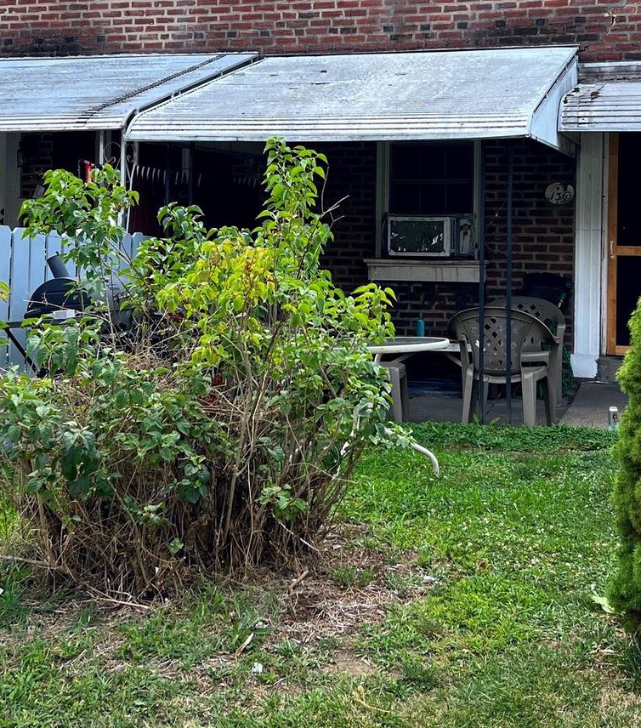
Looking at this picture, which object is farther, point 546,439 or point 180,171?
point 180,171

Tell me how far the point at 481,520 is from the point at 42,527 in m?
2.26

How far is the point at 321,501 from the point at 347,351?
654 millimetres

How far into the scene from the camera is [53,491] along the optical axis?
15.2 feet

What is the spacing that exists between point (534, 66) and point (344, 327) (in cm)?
548

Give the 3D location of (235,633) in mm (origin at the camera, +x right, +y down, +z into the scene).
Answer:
(-307, 980, 4315)

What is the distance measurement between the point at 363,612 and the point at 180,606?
71 centimetres

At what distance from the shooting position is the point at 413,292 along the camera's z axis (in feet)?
38.3

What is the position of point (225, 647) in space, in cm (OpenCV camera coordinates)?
(-34, 101, 424)

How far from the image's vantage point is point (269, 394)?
481 centimetres

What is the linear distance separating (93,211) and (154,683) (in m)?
2.13

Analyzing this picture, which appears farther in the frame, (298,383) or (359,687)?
(298,383)

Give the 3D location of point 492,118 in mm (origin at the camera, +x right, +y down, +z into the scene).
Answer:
(1228, -1747, 8046)

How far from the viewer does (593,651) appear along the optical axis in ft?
13.6

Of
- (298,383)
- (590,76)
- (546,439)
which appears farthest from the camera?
(590,76)

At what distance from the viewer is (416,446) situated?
18.4 ft

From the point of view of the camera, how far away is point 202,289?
14.9 feet

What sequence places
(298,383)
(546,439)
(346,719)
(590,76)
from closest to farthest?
(346,719) → (298,383) → (546,439) → (590,76)

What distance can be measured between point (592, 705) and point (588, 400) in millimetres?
6451

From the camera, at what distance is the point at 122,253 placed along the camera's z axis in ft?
17.0

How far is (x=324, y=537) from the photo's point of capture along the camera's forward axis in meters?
5.19

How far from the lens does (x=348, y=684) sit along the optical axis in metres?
3.93
